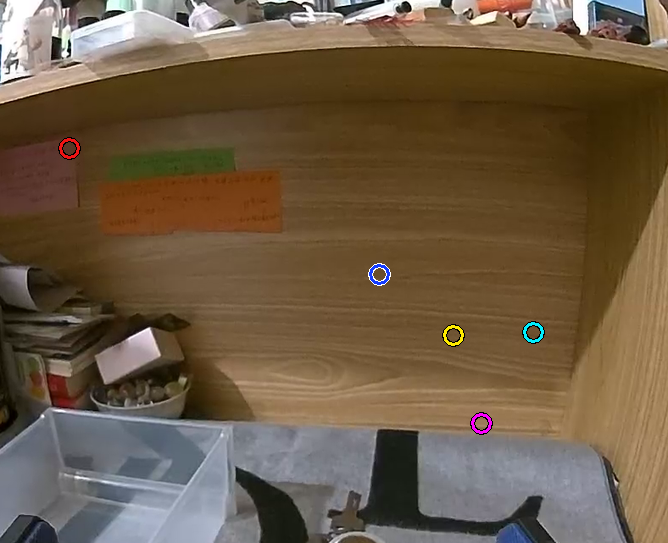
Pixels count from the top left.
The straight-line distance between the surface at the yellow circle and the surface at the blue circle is 10 centimeters.
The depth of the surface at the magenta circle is 54 centimeters.
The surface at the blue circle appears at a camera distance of 53 centimeters.
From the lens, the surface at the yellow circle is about 53 centimeters away.
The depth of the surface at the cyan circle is 52 centimeters.
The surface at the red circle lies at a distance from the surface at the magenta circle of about 56 centimeters.
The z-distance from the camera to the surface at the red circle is 54 centimeters.
